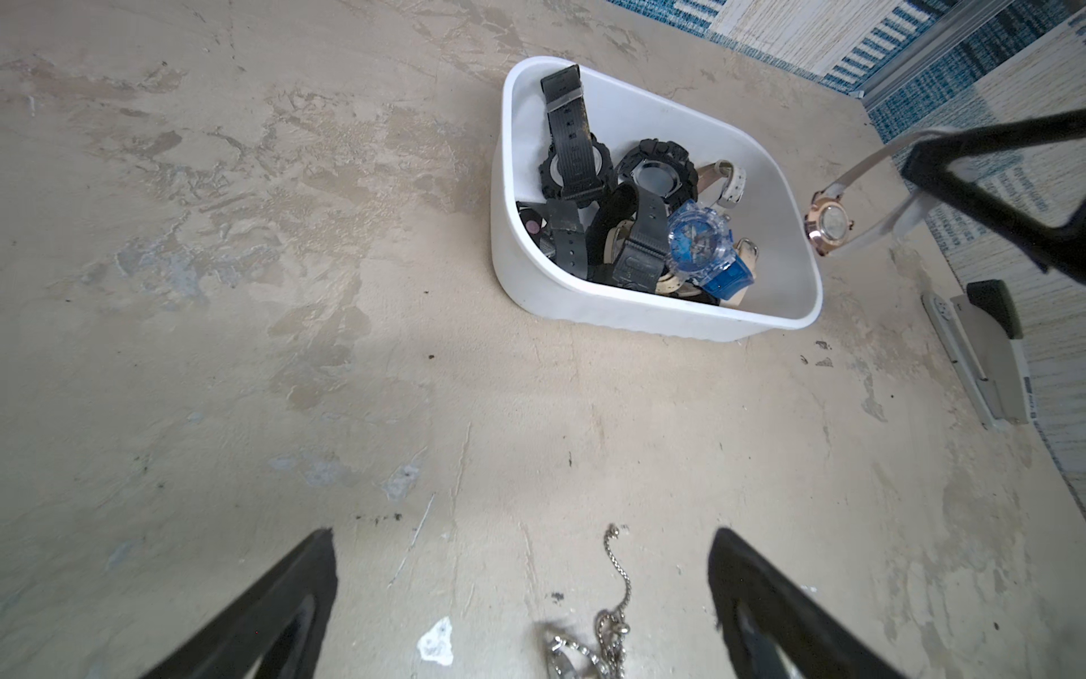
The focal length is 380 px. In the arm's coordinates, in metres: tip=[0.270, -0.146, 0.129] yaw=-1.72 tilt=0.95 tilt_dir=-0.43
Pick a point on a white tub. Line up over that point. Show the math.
White tub: pixel (631, 116)
Where the gripper would land: (442, 530)
Offset right in the image ≈ 0.105 m
Offset up in the image ≈ 0.256 m
Image right, in the arm's axes = (cos(yaw), sin(yaw)) = (cos(-1.72), sin(-1.72)) = (-0.149, -0.989)
Image up, in the arm's axes = (-sin(yaw), cos(yaw)) = (0.989, -0.149)
Move = offset right · image right + offset up · image up = 0.105 · (-0.149, -0.989) + 0.256 · (0.989, -0.149) = (0.238, -0.142) m
New position = tip + move = (0.270, -0.146) + (0.238, -0.142) = (0.508, -0.288) m
Length of the move = √(0.238² + (-0.142)²) = 0.277 m
Lined up already (within 0.02 m)? 0.277 ≥ 0.02, so no
